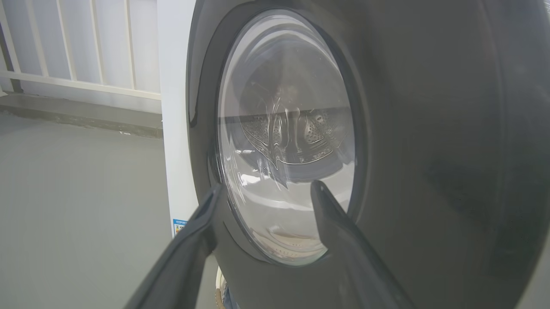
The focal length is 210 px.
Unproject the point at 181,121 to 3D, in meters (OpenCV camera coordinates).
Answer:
(-0.194, -0.057, 0.452)

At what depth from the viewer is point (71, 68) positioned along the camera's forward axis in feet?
3.555

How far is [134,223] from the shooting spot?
2.296ft

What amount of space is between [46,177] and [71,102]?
2.181 feet

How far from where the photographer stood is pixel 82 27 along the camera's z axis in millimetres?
1002

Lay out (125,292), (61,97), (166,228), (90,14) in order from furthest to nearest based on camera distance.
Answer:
(61,97) → (90,14) → (166,228) → (125,292)

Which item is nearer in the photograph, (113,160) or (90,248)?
(90,248)

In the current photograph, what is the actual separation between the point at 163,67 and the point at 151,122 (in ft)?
3.222

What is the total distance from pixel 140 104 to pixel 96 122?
248 millimetres

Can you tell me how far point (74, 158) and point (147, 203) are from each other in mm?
497

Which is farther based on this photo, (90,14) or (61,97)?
(61,97)

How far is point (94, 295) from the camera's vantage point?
0.484 m

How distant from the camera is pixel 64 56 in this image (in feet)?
3.457

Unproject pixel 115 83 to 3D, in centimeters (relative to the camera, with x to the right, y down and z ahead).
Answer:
(-86.3, -35.2, 114.5)

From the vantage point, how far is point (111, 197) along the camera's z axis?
2.588 ft

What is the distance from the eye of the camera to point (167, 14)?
36.5cm

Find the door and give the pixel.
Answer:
(430, 150)

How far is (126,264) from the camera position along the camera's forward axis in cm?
57.0
